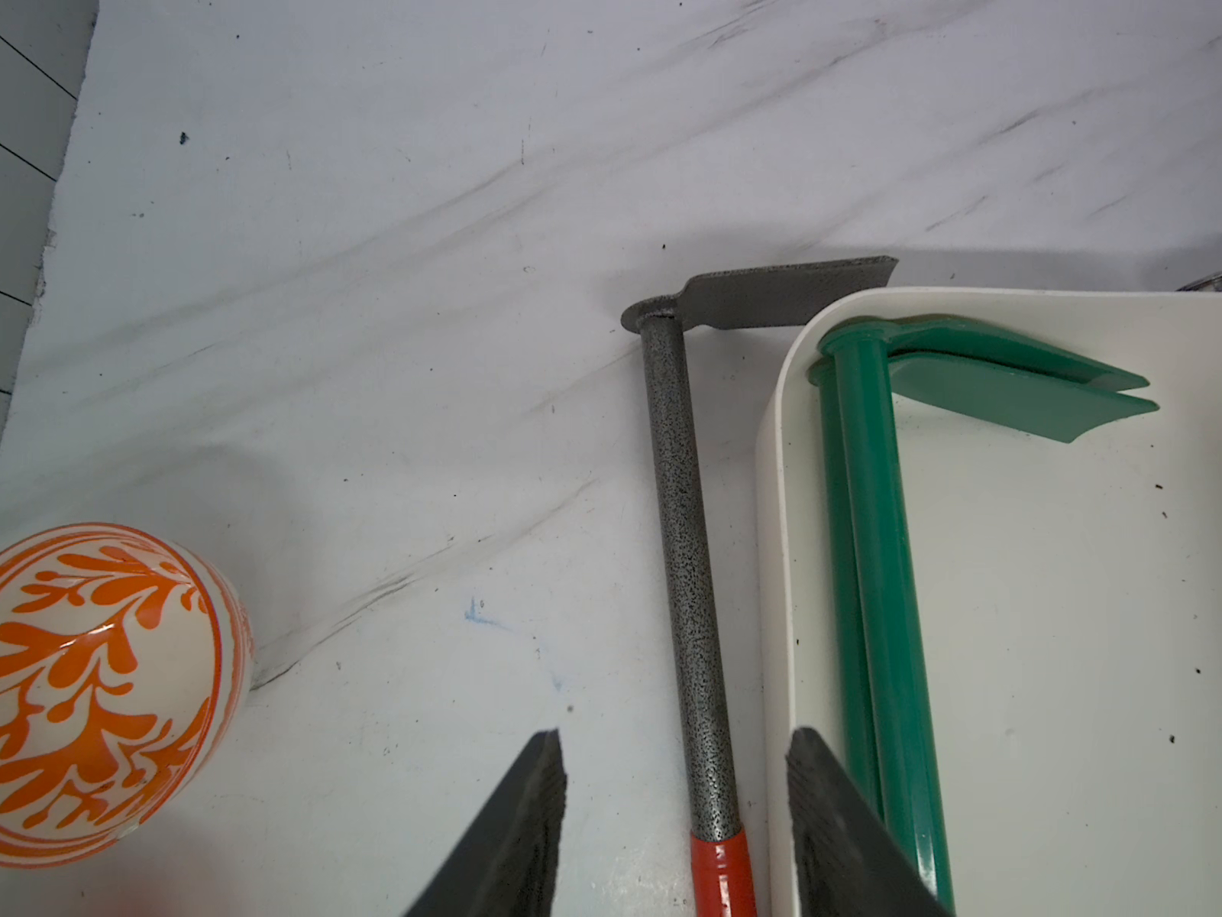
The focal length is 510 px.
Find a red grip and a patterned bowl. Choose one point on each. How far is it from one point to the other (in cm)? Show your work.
Red grip: at (719, 861), depth ≈ 22.1 cm
Patterned bowl: at (78, 685), depth ≈ 22.2 cm
Gap in the image plane ≈ 28.6 cm
Depth gap = 22.2 - 22.1 = 0.1 cm
Total distance = sqrt(gap in the image plane^2 + depth gap^2) = sqrt(28.6^2 + 0.1^2) = 28.6 cm
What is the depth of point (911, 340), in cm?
23.2
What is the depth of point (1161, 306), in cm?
22.1
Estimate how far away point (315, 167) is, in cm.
29.4
